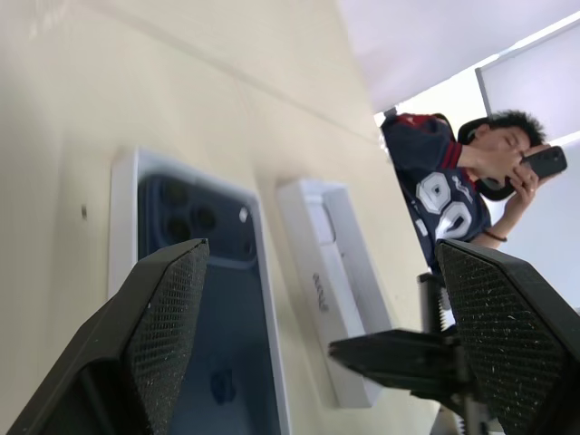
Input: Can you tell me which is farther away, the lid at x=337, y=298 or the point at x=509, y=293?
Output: the lid at x=337, y=298
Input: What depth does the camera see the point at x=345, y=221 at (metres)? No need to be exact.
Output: approx. 0.36 metres
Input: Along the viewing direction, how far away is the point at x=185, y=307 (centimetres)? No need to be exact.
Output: approx. 8 centimetres
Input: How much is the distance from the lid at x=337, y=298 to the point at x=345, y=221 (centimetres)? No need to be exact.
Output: approx. 10 centimetres
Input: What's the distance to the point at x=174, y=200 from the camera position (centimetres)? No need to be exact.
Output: approx. 18 centimetres
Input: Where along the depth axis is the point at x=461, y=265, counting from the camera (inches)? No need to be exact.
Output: approx. 4 inches
